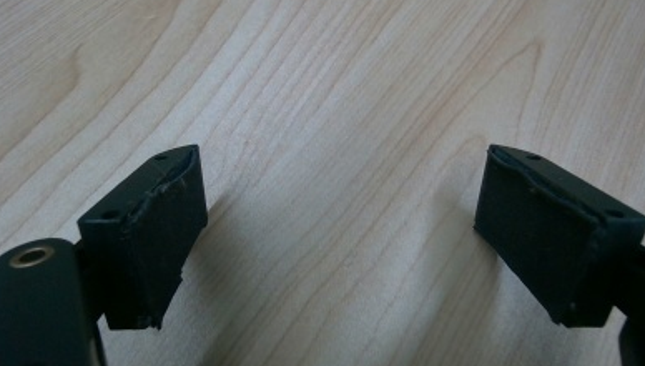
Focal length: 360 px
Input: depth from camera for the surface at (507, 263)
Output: Its depth is about 8.3 centimetres.
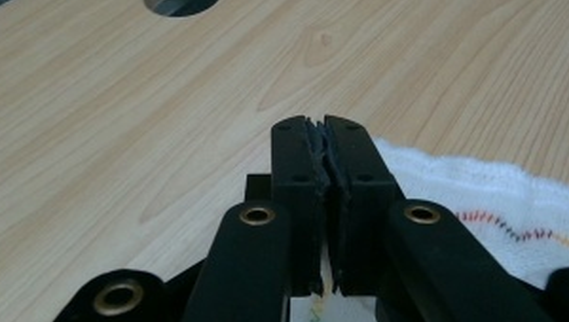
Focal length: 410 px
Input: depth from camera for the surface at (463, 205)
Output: Its depth is about 17.3 centimetres.
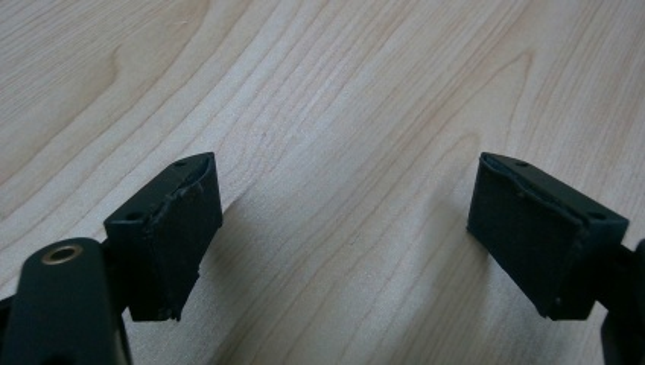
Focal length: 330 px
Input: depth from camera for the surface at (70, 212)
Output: Its depth is about 10.4 centimetres.
